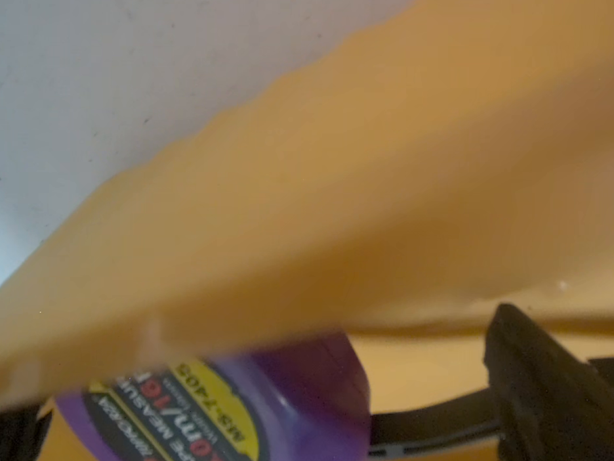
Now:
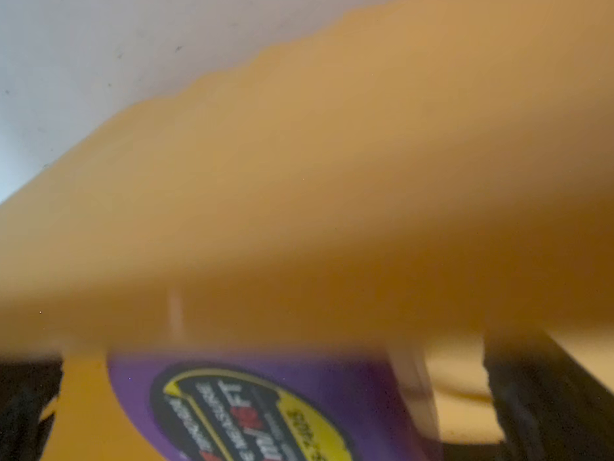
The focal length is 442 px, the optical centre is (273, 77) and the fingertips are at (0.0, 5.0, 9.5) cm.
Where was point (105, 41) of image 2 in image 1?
[82, 123]
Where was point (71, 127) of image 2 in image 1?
[62, 203]
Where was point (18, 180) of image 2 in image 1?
[19, 258]
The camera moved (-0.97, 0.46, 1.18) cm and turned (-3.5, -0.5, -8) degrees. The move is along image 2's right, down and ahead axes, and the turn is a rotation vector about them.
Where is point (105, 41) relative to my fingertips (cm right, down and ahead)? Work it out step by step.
Match in image 1: (82, 123)
Lens distortion: small, but non-square pixels can throw off triangulation
Estimated depth ≈ 9.9 cm
Right of the camera = (x − centre x) × depth / focal length = (105 − 273) × 9.9 / 442 = -3.8 cm
Down from the camera = (y − centre y) × depth / focal length = (41 − 77) × 9.9 / 442 = -0.8 cm
From the fingertips = (right, down, depth) − fingertips = (-3.8, -0.8, 9.9) − (0.0, 5.0, 9.5) = (-3.8, -5.8, 0.4) cm
Is that point where the fingertips would close? no
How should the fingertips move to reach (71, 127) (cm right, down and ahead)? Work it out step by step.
Match in image 1: (62, 203)
Lens distortion: small, but non-square pixels can throw off triangulation
Estimated depth ≈ 11.7 cm
Right of the camera = (x − centre x) × depth / focal length = (71 − 273) × 11.7 / 442 = -5.3 cm
Down from the camera = (y − centre y) × depth / focal length = (127 − 77) × 11.7 / 442 = 1.3 cm
From the fingertips = (right, down, depth) − fingertips = (-5.3, 1.3, 11.7) − (0.0, 5.0, 9.5) = (-5.3, -3.7, 2.2) cm
Is that point where the fingertips would close? no
